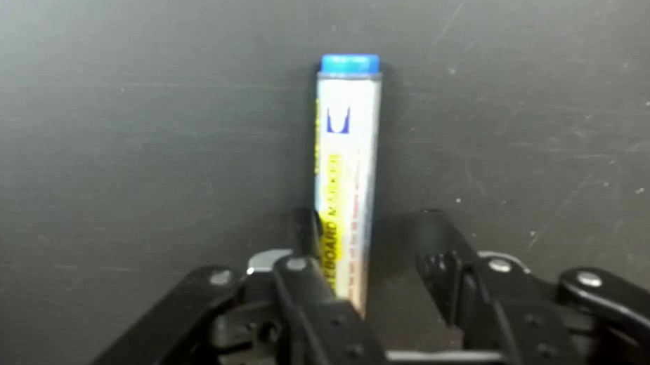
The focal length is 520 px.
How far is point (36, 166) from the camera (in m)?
0.171
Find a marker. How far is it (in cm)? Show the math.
Pixel: (345, 141)
Endpoints: (314, 180), (373, 184)
Apparent span = sqrt((373 - 314)^2 + (184 - 180)^2) = 59 px
True span ≈ 1.8 cm
Distance = focal length * true span / apparent span = 520 * 1.8 / 59 = 15.9 cm
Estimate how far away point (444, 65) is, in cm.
16.2
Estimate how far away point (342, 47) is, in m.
0.160
